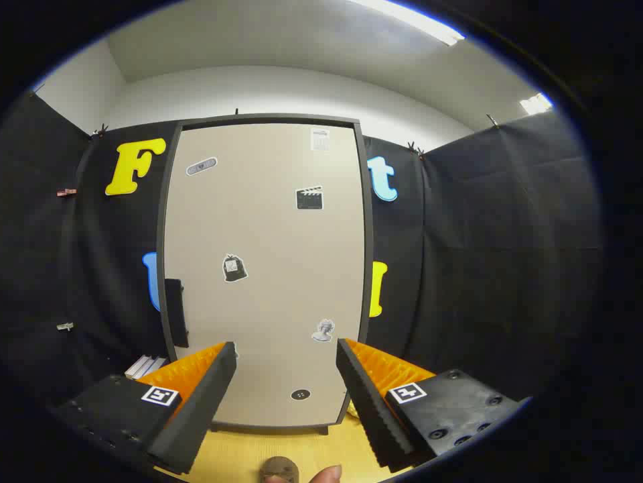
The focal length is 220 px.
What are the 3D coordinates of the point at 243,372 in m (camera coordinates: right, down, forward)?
(-0.133, 0.277, 0.317)

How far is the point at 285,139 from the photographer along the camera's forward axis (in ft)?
1.197

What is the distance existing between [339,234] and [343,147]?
0.637 feet

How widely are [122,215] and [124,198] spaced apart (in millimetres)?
90

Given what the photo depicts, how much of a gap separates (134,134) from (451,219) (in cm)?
168.6

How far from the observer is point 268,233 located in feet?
1.130

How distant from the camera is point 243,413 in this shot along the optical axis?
1.020ft

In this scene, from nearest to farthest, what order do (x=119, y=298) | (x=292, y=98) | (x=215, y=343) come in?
(x=215, y=343) < (x=119, y=298) < (x=292, y=98)

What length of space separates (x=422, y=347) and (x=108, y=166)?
1979mm

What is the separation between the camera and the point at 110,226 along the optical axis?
0.597 m

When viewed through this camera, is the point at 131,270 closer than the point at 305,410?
No

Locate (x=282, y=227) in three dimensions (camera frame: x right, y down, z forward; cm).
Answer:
(-6.3, -2.7, 34.9)

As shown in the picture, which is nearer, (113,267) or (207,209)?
(207,209)

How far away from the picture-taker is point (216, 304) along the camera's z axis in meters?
0.318

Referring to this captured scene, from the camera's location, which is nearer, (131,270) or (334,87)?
(131,270)

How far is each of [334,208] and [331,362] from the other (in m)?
0.321

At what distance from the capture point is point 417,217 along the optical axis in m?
1.114

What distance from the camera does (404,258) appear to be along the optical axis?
1075mm

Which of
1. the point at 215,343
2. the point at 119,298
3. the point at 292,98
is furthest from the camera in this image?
the point at 292,98

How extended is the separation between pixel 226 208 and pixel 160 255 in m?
0.152

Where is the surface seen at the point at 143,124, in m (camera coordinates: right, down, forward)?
(-0.873, -0.730, 0.691)

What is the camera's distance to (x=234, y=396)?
12.21 inches

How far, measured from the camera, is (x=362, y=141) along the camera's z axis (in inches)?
15.64
